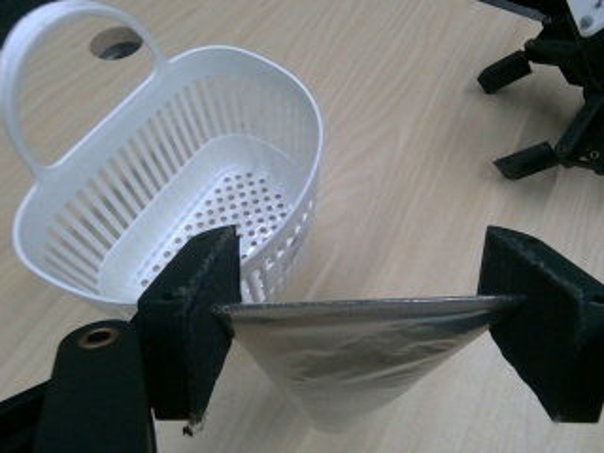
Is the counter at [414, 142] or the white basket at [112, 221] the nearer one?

The white basket.

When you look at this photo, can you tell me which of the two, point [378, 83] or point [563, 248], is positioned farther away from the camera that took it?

Point [378, 83].

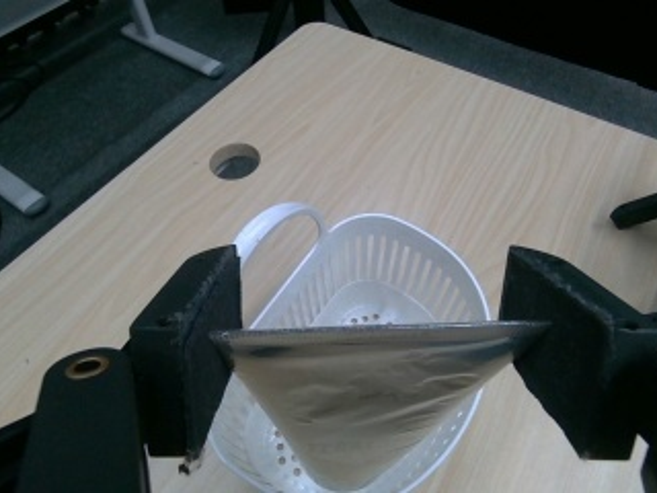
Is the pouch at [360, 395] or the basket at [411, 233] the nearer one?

The pouch.

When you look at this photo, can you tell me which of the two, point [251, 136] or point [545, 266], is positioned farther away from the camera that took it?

Point [251, 136].

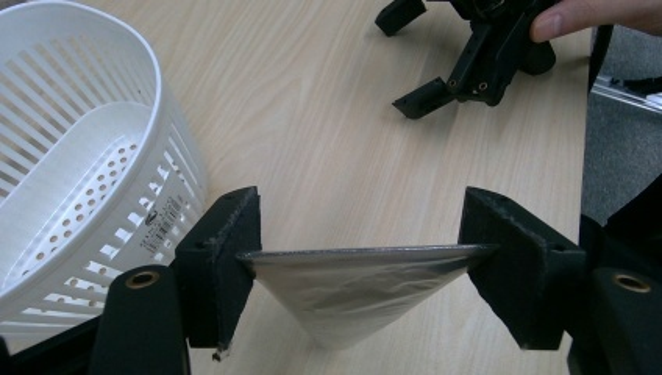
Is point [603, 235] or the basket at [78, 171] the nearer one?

The basket at [78, 171].

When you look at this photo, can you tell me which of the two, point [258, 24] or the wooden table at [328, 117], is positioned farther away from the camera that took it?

Point [258, 24].

